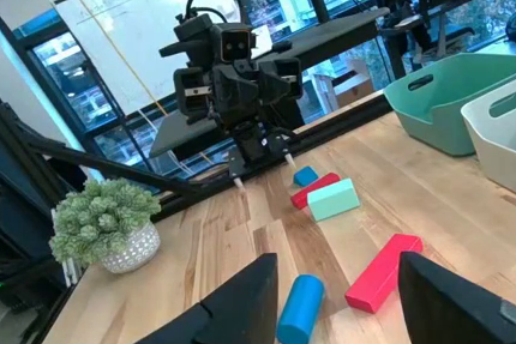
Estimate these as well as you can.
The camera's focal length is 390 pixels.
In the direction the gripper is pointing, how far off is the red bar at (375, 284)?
20.0 cm
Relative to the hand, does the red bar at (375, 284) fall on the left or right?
right
